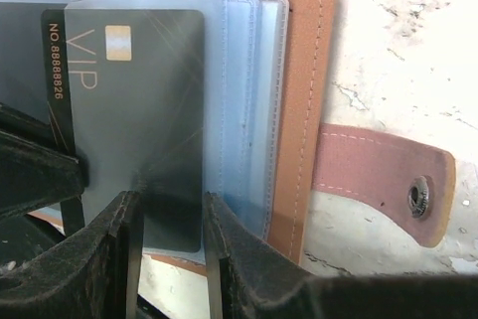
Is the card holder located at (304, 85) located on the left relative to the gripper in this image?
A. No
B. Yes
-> A
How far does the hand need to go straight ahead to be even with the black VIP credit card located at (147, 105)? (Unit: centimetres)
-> 1.9cm.
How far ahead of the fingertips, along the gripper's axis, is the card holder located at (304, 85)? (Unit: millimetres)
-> 13mm.
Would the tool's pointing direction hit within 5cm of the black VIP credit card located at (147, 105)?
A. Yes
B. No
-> A
